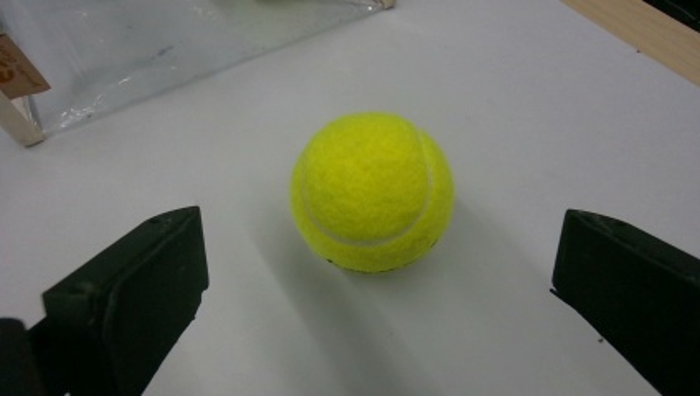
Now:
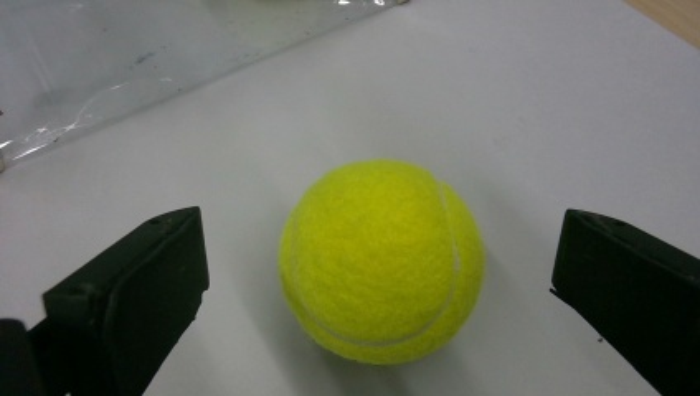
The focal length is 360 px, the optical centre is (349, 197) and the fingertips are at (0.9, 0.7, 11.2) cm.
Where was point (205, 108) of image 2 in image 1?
[219, 91]
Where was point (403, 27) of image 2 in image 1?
[390, 27]
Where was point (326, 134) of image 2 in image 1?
[323, 112]
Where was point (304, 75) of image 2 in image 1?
[304, 65]
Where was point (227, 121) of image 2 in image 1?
[237, 102]
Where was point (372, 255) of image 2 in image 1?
[365, 168]
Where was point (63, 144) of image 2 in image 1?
[96, 119]
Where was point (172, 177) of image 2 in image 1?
[191, 146]
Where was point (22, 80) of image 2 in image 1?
[57, 67]
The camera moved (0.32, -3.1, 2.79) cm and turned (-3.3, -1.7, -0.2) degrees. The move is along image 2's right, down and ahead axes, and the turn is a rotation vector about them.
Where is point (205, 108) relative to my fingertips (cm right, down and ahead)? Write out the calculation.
Match in image 1: (219, 91)
Lens distortion: small
Corrected for the turn = (219, 91) rotated by (3.3, 1.7, 0.2) degrees = (229, 69)
Shift in y = 69 − 108 = -39 px
Pixels from centre = 69 − 197 = -128 px
Depth = (focal length × move down − pixels from centre × move ahead) / shift = (360 × (-3.1) − (-128) × 2.79) / (-39) = (-1116 − (-357.12)) / (-39) = -758.88 / (-39) = 19.5 cm
Right of the camera = (x − centre x) × depth / focal length = (205 − 349) × 19.5 / 360 = -7.8 cm
Down from the camera = (y − centre y) × depth / focal length = (108 − 197) × 19.5 / 360 = -4.8 cm
From the fingertips = (right, down, depth) − fingertips = (-7.8, -4.8, 19.5) − (0.9, 0.7, 11.2) = (-8.7, -5.5, 8.3) cm
If I closed now, would that point be between the fingertips? no
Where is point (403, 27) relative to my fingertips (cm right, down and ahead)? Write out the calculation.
Match in image 1: (390, 27)
Lens distortion: small
Corrected for the turn = (390, 27) rotated by (3.3, 1.7, 0.2) degrees = (403, 0)
Shift in y = 0 − 27 = -27 px
Pixels from centre = 0 − 197 = -197 px
Depth = (focal length × move down − pixels from centre × move ahead) / shift = (360 × (-3.1) − (-197) × 2.79) / (-27) = (-1116 − (-549.63)) / (-27) = -566.37 / (-27) = 21.0 cm
Right of the camera = (x − centre x) × depth / focal length = (403 − 349) × 21.0 / 360 = 3.1 cm
Down from the camera = (y − centre y) × depth / focal length = (27 − 197) × 21.0 / 360 = -9.9 cm
From the fingertips = (right, down, depth) − fingertips = (3.1, -9.9, 21.0) − (0.9, 0.7, 11.2) = (2.2, -10.6, 9.8) cm
If I closed now, would that point be between the fingertips? no
